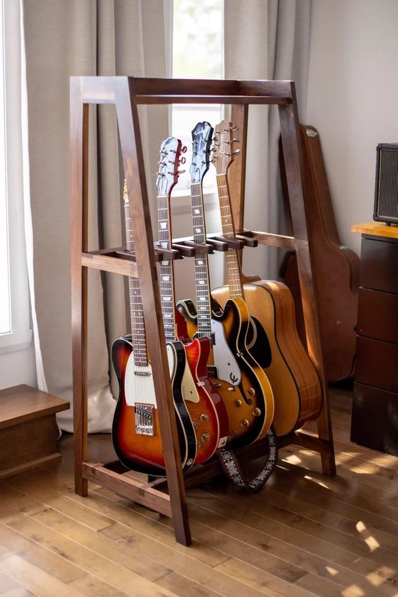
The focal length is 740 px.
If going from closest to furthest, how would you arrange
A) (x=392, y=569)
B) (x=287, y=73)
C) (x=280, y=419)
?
(x=392, y=569) < (x=280, y=419) < (x=287, y=73)

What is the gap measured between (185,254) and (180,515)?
2.48ft

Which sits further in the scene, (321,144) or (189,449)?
(321,144)

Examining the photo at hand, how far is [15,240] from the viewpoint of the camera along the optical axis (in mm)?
2766

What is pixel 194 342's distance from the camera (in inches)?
87.7

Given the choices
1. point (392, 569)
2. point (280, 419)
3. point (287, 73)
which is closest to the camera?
point (392, 569)

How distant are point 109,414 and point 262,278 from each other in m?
1.04

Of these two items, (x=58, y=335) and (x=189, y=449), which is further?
(x=58, y=335)

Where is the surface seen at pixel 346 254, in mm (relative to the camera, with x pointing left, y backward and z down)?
(-664, -3332, -197)

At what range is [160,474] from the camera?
7.37ft

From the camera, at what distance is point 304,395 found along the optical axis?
2.45 metres

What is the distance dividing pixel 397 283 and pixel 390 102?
108cm

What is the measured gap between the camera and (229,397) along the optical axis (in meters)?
2.40

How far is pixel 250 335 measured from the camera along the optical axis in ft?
8.00

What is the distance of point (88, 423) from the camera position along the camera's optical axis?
2.93 m

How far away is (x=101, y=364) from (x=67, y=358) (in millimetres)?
152

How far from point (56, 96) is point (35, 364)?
1.02 metres

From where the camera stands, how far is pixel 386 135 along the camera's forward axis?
3314 millimetres

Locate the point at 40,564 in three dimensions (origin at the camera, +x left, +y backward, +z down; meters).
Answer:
(0.43, -2.02, 0.72)

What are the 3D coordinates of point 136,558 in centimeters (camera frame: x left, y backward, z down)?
(17, -204, 72)

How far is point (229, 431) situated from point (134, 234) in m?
0.76

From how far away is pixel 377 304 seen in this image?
2.66 m

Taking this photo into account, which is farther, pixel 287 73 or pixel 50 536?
pixel 287 73
